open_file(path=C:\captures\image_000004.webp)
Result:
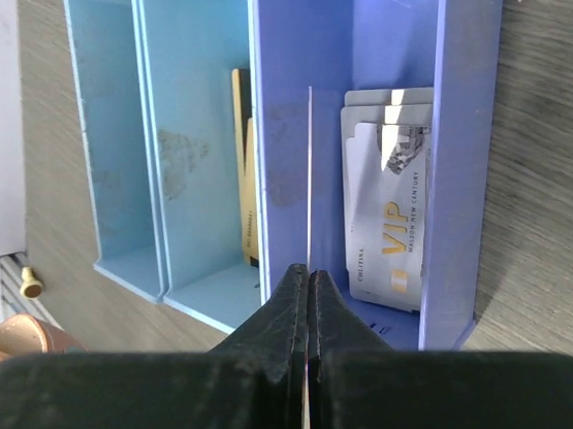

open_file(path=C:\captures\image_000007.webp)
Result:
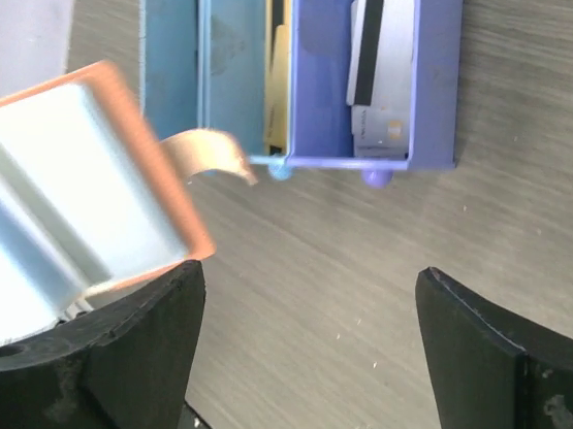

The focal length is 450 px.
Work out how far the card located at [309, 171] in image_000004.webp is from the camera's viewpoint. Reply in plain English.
The card located at [309, 171] in image_000004.webp is at a depth of 0.207m.
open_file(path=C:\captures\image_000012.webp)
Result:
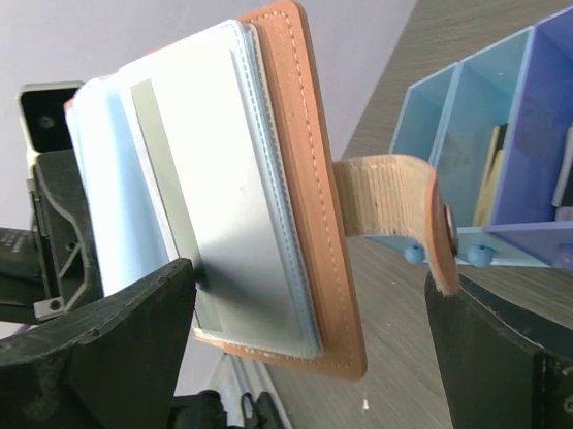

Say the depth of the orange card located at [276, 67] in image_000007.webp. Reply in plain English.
The orange card located at [276, 67] in image_000007.webp appears at a camera distance of 0.329m.
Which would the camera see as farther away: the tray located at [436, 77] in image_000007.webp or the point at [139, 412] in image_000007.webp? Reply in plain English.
Given the tray located at [436, 77] in image_000007.webp and the point at [139, 412] in image_000007.webp, the farther one from the lens is the tray located at [436, 77] in image_000007.webp.
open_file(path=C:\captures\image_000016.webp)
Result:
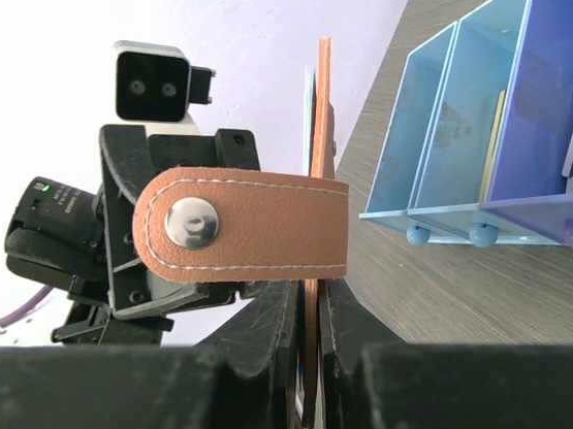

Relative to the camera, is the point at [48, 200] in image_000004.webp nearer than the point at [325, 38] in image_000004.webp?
no
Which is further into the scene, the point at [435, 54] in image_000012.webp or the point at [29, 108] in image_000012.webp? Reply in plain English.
Ranking the point at [435, 54] in image_000012.webp and the point at [29, 108] in image_000012.webp by depth, the farther comes out as the point at [435, 54] in image_000012.webp.
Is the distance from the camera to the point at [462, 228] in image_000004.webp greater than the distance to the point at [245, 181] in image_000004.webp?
no
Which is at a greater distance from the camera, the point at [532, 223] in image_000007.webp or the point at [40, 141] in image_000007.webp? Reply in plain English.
Of the point at [532, 223] in image_000007.webp and the point at [40, 141] in image_000007.webp, the camera is farther from the point at [532, 223] in image_000007.webp.
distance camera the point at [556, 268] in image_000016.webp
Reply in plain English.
From where the picture was taken, the point at [556, 268] in image_000016.webp is about 0.277m away.
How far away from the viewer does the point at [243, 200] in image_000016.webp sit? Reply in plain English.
In camera coordinates, the point at [243, 200] in image_000016.webp has a depth of 0.086m.
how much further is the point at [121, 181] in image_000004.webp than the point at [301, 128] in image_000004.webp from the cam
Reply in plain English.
From the viewpoint, the point at [121, 181] in image_000004.webp is farther than the point at [301, 128] in image_000004.webp by approximately 0.098m.
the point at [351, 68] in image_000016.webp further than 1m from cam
no
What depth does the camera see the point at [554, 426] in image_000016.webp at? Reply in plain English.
The camera sees the point at [554, 426] in image_000016.webp at a depth of 0.029m.
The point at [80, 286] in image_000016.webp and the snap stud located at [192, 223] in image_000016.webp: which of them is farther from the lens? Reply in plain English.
Between the point at [80, 286] in image_000016.webp and the snap stud located at [192, 223] in image_000016.webp, the greater distance from the camera belongs to the point at [80, 286] in image_000016.webp.
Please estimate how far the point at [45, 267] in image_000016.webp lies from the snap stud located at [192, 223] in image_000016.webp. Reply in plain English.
A string stretched from the point at [45, 267] in image_000016.webp to the snap stud located at [192, 223] in image_000016.webp would measure 0.278m.
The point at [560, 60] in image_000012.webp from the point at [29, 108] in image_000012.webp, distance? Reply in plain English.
Measured in 3D, the distance from the point at [560, 60] in image_000012.webp to the point at [29, 108] in image_000012.webp is 0.375m.
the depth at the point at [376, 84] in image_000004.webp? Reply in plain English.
Relative to the camera, the point at [376, 84] in image_000004.webp sits at a depth of 0.218m.
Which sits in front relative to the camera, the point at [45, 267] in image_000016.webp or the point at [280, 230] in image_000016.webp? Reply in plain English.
The nearer to the camera, of the point at [45, 267] in image_000016.webp and the point at [280, 230] in image_000016.webp, is the point at [280, 230] in image_000016.webp.
